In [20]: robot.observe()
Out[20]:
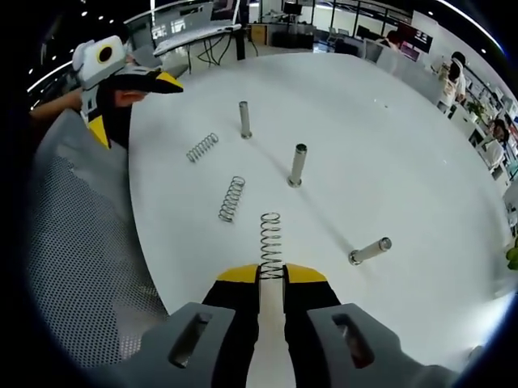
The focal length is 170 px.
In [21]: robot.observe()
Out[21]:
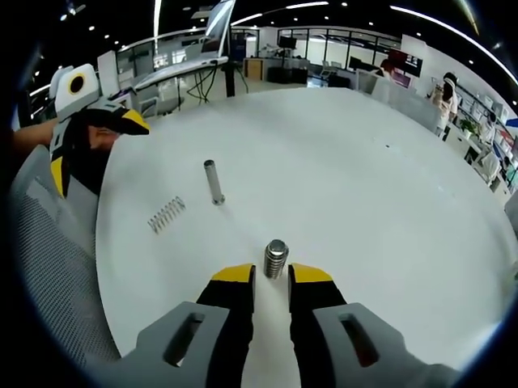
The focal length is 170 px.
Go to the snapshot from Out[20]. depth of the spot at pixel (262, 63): 468 mm.
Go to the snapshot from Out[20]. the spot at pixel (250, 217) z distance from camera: 183 mm.
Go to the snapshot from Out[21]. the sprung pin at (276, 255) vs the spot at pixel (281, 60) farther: The spot at pixel (281, 60).
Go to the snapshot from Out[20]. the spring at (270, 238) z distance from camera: 170 mm.
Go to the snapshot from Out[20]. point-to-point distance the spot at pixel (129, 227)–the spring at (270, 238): 195 mm.
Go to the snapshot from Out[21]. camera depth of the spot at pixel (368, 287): 127 mm.
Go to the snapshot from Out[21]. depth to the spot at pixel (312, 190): 220 mm.
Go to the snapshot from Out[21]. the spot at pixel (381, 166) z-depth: 269 mm.
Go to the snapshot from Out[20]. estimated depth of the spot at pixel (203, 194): 198 mm.
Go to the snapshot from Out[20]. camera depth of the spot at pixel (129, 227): 178 mm.
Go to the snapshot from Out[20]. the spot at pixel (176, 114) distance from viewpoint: 298 mm.
